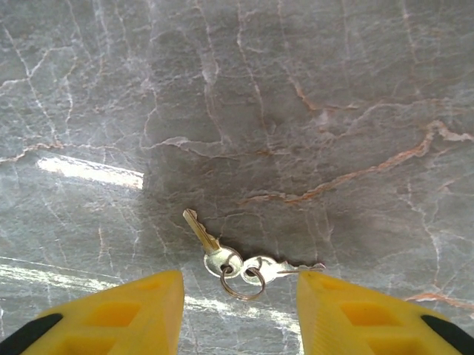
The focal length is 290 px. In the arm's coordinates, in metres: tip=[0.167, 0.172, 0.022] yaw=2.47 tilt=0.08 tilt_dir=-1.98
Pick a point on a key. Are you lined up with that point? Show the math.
Key: at (219, 255)
Where the gripper would land: (241, 265)
Gap right in the image ~ -0.008 m
Gap up in the image ~ 0.004 m
Image right, in the arm's axes = (cos(yaw), sin(yaw)) = (cos(2.47), sin(2.47)) = (-0.783, 0.622)
Image up, in the arm's axes = (-sin(yaw), cos(yaw)) = (-0.622, -0.783)
Move = gap right * image right + gap up * image up = -0.008 * (-0.783, 0.622) + 0.004 * (-0.622, -0.783) = (0.004, -0.008) m
Goal = tip + move = (0.167, 0.172) + (0.004, -0.008) = (0.171, 0.164) m
Length of the move = sqrt(0.004**2 + (-0.008)**2) = 0.009 m
Lined up (within 0.02 m)? 0.009 < 0.02, so yes
